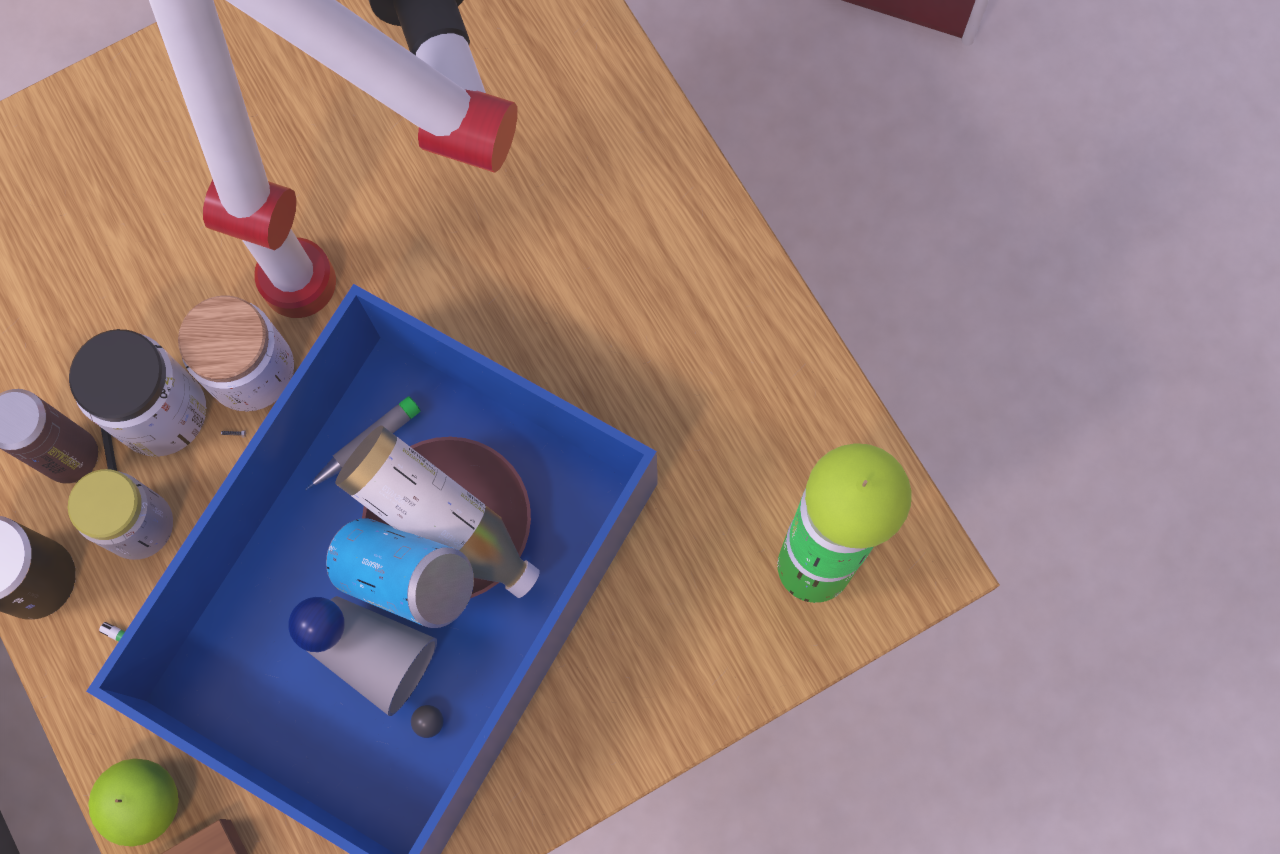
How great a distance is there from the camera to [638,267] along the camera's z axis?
147.6 centimetres

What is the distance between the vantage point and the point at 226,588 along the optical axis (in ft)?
4.597

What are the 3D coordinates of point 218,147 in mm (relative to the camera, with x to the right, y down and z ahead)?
(-320, -212, 1190)

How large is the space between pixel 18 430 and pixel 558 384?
1.529 ft

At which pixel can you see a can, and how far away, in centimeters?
[45,437], 132.1 centimeters

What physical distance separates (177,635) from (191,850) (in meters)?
0.183

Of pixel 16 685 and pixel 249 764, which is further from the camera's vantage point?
pixel 16 685

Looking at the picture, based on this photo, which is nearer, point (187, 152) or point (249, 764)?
point (249, 764)

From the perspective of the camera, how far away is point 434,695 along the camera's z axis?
4.505 feet

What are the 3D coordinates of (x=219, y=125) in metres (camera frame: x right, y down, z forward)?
(-0.312, -0.224, 1.165)

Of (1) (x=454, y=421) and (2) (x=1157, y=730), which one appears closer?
(1) (x=454, y=421)

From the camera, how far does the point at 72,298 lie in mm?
1478

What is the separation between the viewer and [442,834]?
129.0 cm

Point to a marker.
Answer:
(388, 420)

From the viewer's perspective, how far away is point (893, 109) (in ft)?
7.283

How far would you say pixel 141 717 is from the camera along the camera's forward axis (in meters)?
1.257

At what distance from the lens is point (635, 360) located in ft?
4.764

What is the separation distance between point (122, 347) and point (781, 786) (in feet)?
3.405

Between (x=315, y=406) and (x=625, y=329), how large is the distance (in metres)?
0.292
